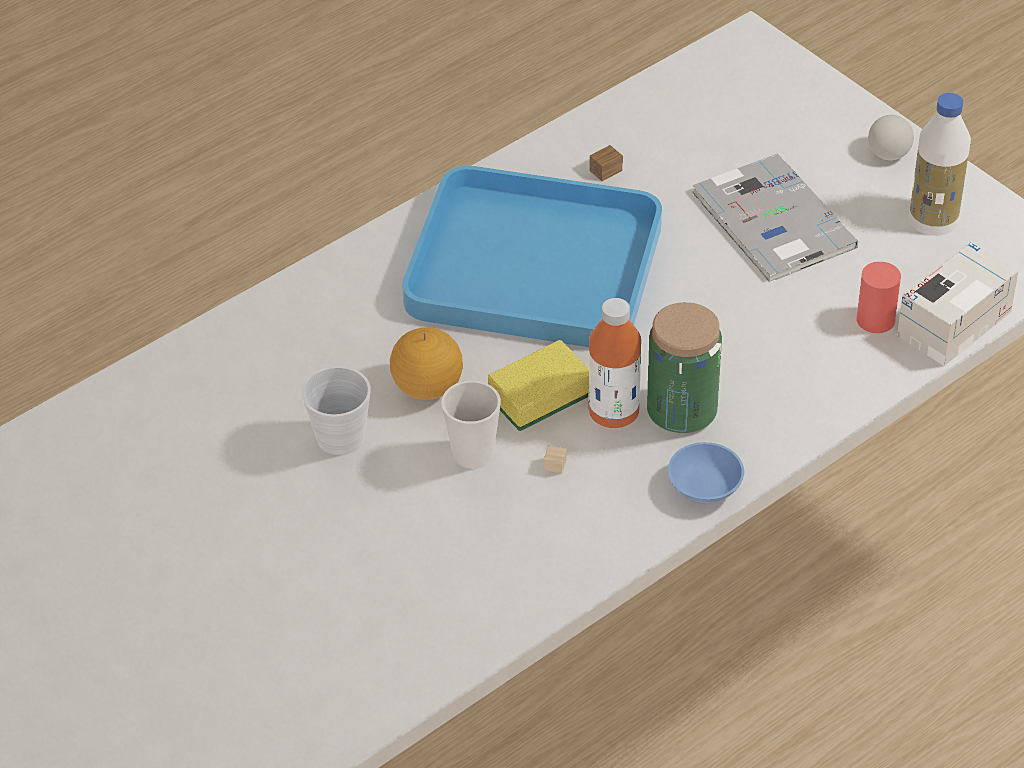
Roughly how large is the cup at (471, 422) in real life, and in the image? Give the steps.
Actual size ~ 9.8 cm
Edge pixels: (471, 381), (471, 468)
Apparent size = 468 - 381 = 87 px
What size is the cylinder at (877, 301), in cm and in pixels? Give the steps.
Actual size ~ 8.5 cm
Edge pixels: (874, 332), (882, 262)
Apparent size = sqrt((882 - 874)**2 + (332 - 262)**2) = 70 px
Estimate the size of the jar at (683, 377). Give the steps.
Actual size ~ 15.1 cm
Edge pixels: (681, 432), (687, 302)
Apparent size = sqrt((687 - 681)**2 + (432 - 302)**2) = 130 px
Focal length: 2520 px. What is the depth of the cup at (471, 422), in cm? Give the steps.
Depth = focal length * actual size / apparent size = 2520 * 9.8 / 87 = 283.9 cm
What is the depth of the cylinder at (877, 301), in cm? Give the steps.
Depth = focal length * actual size / apparent size = 2520 * 8.5 / 70 = 306.0 cm
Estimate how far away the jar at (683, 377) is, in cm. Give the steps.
Depth = focal length * actual size / apparent size = 2520 * 15.1 / 130 = 292.7 cm
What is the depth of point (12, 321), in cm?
384.4
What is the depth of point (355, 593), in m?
2.694
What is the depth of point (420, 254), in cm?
302.2
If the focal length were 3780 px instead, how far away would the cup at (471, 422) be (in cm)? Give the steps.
Depth = focal length * actual size / apparent size = 3780 * 9.8 / 87 = 425.8 cm
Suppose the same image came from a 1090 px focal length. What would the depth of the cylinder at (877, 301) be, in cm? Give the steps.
Depth = focal length * actual size / apparent size = 1090 * 8.5 / 70 = 132.4 cm
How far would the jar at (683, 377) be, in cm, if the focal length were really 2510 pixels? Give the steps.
Depth = focal length * actual size / apparent size = 2510 * 15.1 / 130 = 291.5 cm
